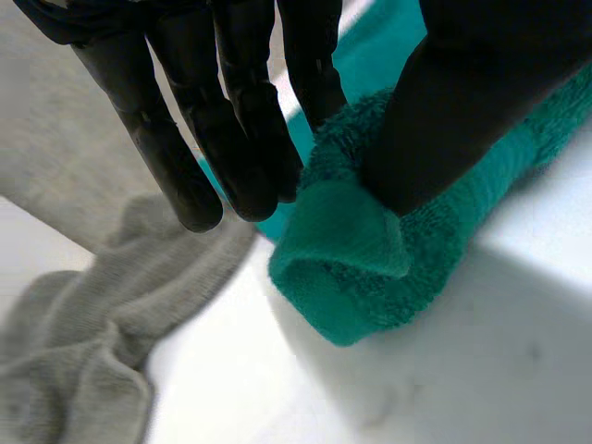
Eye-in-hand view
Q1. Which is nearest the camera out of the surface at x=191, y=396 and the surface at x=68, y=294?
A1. The surface at x=191, y=396

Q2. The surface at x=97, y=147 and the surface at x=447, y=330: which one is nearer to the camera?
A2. The surface at x=447, y=330

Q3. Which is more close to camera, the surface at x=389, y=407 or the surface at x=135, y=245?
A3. The surface at x=389, y=407

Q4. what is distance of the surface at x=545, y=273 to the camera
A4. 12.4 cm

